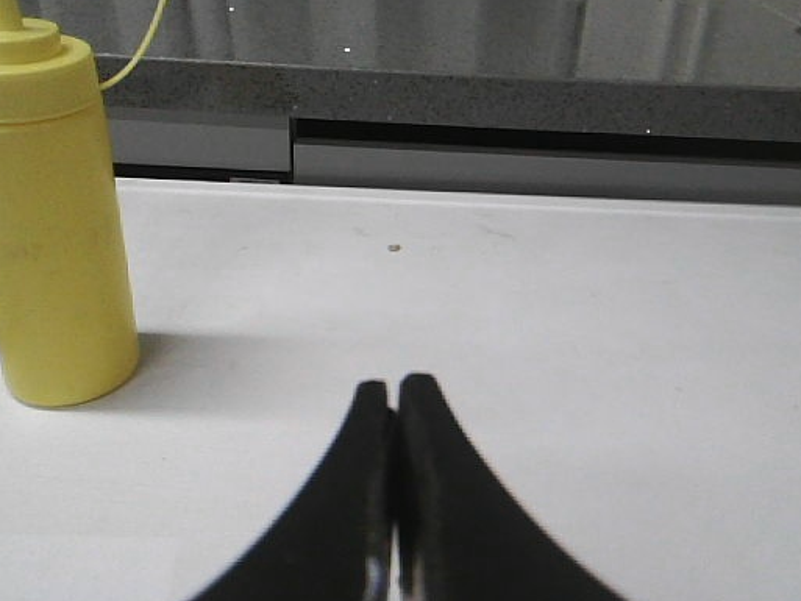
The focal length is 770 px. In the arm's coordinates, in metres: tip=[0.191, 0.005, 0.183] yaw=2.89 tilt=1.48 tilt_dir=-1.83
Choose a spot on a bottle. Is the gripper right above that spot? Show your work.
Bottle: pixel (39, 214)
Where the gripper would land: below the image
Error right in the image ≈ -0.147 m
Error up in the image ≈ 0.191 m
Image right, in the arm's axes = (cos(yaw), sin(yaw)) = (cos(2.89), sin(2.89)) = (-0.969, 0.249)
Image up, in the arm's axes = (-sin(yaw), cos(yaw)) = (-0.249, -0.969)
Move = error right × image right + error up × image up = -0.147 × (-0.969, 0.249) + 0.191 × (-0.249, -0.969) = (0.095, -0.222) m
Target = tip + move = (0.191, 0.005) + (0.095, -0.222) = (0.286, -0.217) m
Distance to move = √(0.095² + (-0.222)²) = 0.241 m
Lined up (within 0.02 m)? 0.241 ≥ 0.02, so no
